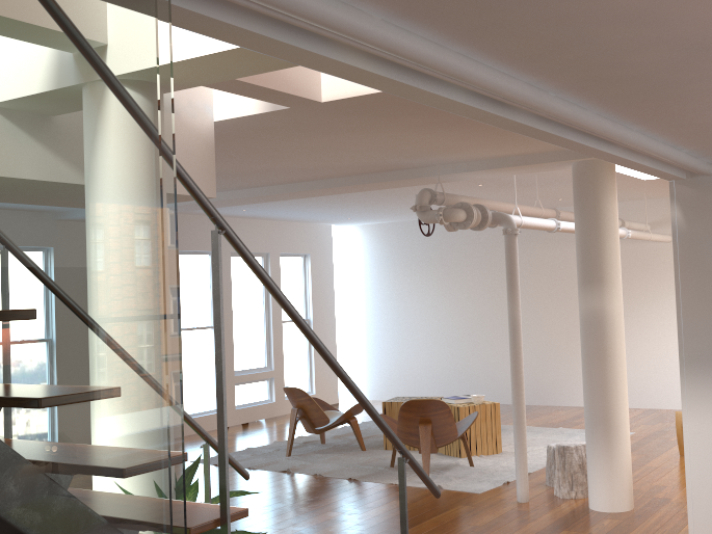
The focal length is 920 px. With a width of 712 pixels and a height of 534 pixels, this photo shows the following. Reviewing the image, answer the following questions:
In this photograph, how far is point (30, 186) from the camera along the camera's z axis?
4.75 feet

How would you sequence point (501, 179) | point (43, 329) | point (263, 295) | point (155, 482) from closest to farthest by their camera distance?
point (43, 329), point (155, 482), point (501, 179), point (263, 295)

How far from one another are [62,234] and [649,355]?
1170 centimetres

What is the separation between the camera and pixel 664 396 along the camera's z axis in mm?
12153

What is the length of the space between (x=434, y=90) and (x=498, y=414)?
23.3ft

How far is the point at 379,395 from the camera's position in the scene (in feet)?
47.9

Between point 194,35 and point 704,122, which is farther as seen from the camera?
point 704,122

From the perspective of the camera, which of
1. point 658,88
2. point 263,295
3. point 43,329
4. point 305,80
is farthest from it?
point 263,295

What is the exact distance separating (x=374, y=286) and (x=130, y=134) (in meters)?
13.1

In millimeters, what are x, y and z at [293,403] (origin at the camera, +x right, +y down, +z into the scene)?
(-667, 1465, 9940)

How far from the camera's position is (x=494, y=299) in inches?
532

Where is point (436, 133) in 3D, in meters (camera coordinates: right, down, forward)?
(0.52, -0.87, 5.95)

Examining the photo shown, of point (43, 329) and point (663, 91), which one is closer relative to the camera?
point (43, 329)

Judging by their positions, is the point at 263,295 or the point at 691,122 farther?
the point at 263,295

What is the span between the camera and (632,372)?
1239 cm

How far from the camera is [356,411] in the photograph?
991 centimetres

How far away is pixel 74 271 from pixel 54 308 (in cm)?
7

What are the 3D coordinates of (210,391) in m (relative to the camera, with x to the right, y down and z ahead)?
(-1.91, 1.63, 12.18)

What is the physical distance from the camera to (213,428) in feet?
39.7

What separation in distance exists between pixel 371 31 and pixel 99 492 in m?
1.19

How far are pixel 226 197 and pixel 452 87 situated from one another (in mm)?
6104

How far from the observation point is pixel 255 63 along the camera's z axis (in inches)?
138

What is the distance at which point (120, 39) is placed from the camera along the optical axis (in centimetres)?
162
